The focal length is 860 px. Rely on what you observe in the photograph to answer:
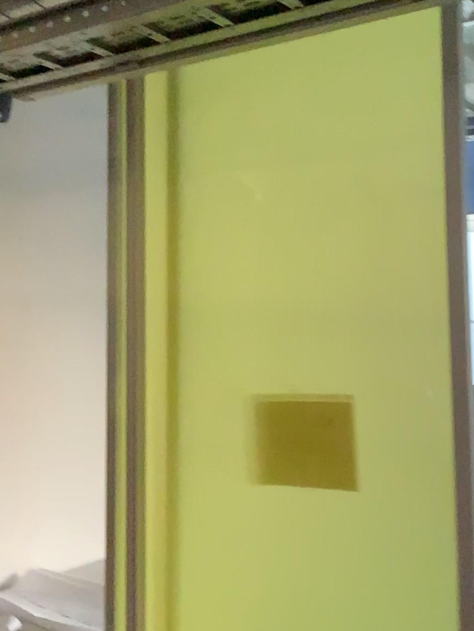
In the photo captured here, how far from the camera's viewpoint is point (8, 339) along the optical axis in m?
3.61

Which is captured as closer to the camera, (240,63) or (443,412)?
(443,412)

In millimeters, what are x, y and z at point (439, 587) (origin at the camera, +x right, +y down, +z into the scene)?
(445, 597, 1989)

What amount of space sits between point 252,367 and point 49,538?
5.96ft

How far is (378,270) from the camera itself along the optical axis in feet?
6.83

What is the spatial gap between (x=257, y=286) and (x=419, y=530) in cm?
71

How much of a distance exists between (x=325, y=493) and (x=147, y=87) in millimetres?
1216

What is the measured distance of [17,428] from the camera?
3.63 m

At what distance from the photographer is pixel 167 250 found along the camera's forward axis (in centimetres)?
242

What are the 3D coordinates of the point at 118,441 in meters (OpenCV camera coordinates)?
(-0.34, 0.36, 2.48)

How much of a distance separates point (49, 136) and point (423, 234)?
2.12m

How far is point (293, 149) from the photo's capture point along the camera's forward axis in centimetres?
221

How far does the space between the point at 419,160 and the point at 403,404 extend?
0.57m

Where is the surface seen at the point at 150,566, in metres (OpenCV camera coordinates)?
(-0.24, 0.69, 2.44)

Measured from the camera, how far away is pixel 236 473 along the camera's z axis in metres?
2.29

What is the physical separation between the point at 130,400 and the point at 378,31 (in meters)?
1.20

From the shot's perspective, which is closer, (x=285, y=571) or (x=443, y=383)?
(x=443, y=383)

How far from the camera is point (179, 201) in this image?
2401mm

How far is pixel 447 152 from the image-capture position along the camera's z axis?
1975mm

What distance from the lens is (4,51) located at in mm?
1791
